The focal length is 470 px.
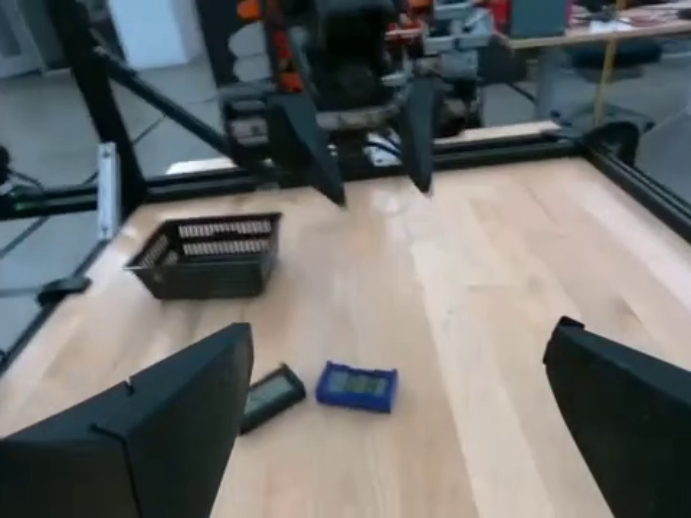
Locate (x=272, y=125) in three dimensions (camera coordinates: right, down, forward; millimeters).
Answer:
(-49, -89, 313)

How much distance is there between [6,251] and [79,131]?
1.48 m

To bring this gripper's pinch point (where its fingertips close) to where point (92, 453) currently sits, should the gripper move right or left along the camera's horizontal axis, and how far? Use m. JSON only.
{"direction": "left", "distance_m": 0.041}

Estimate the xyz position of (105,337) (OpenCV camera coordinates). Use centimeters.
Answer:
(-24.9, 8.2, 48.4)

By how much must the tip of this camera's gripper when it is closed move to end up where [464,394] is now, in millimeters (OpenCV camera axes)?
(83, 90, 260)

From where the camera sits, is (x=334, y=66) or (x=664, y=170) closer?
(x=334, y=66)

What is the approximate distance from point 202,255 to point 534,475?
17.46 inches

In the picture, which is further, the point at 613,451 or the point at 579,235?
the point at 579,235

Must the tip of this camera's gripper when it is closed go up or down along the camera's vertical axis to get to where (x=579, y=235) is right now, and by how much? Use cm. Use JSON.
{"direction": "up", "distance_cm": 4.7}

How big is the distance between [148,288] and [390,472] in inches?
13.03

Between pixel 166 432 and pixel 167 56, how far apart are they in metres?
5.74

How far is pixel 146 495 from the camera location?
6.3cm

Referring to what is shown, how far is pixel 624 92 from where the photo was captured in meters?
3.33

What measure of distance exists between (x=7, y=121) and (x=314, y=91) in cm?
492.2

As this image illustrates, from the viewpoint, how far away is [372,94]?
33.2cm

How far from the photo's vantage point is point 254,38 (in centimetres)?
255.5

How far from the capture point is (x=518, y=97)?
340.6 centimetres

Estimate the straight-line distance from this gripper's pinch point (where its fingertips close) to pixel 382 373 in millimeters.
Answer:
283

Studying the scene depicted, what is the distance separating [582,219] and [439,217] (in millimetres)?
175

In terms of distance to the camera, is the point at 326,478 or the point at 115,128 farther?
the point at 115,128

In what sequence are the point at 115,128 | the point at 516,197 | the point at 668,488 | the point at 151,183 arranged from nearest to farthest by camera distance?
the point at 668,488 → the point at 516,197 → the point at 115,128 → the point at 151,183

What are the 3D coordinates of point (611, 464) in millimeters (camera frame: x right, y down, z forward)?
(47, 37, 81)

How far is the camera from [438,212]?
63.0 centimetres

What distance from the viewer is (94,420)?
6.1 centimetres

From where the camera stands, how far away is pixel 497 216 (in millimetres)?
600

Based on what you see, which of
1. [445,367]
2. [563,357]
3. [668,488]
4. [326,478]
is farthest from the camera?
[445,367]

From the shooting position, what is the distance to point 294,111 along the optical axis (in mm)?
301
